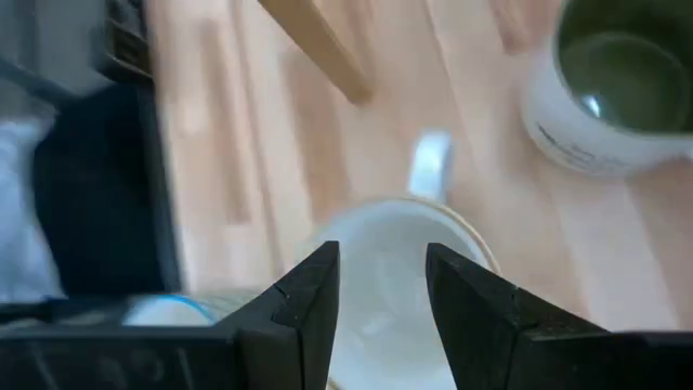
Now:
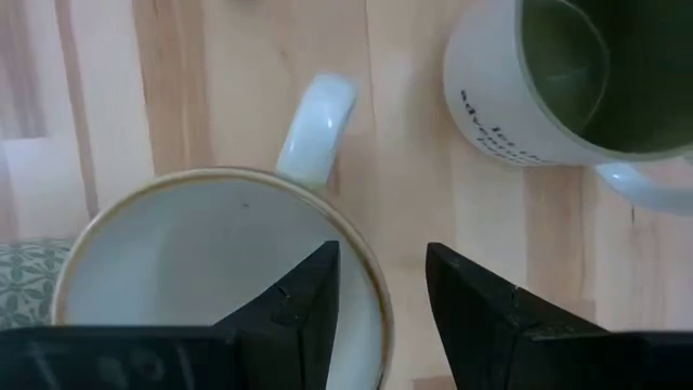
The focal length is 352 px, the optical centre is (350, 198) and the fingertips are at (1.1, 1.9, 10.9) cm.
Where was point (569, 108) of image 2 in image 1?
[654, 116]
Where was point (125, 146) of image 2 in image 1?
[296, 222]
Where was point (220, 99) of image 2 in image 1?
[356, 175]
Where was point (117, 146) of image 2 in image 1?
[291, 222]
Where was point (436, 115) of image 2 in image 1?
[524, 149]
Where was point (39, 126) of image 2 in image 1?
[246, 216]
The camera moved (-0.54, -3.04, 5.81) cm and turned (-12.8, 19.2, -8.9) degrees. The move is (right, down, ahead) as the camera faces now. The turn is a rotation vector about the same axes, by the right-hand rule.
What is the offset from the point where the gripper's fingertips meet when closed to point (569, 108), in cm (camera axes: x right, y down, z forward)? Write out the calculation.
Same point in image 1: (654, 116)
Lens distortion: small
With the camera's turn undone = (654, 116) rotated by (12.8, -19.2, 8.9) degrees = (513, 87)
Disparity in x = 513 - 569 = -56 px
Pixels from centre = 513 - 350 = 163 px
Depth = (focal length · move right - pixels from centre · move ahead) / disparity = (352 · (-0.54) - 163 · 5.81) / (-56) = (-190.08 - 947.03) / (-56) = -1137.11 / (-56) = 20.3 cm
Right of the camera = (x - centre x) · depth / focal length = (569 - 350) · 20.3 / 352 = 12.6 cm
Down from the camera = (y - centre y) · depth / focal length = (108 - 198) · 20.3 / 352 = -5.2 cm
From the fingertips = (right, down, depth) - fingertips = (12.6, -5.2, 20.3) - (1.1, 1.9, 10.9) = (11.5, -7.1, 9.4) cm
Is that point where the fingertips would close? no
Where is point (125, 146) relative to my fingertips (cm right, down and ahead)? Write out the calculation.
Same point in image 1: (296, 222)
Lens distortion: small, but the parallax is too slight for a reliable depth
Estimated depth ≈ 21.0 cm
Right of the camera ≈ -13.6 cm
Down from the camera ≈ -3.1 cm
From the fingertips = (right, down, depth) - fingertips = (-13.6, -3.1, 21.0) - (1.1, 1.9, 10.9) = (-14.7, -5.0, 10.1) cm
Is that point where the fingertips would close? no
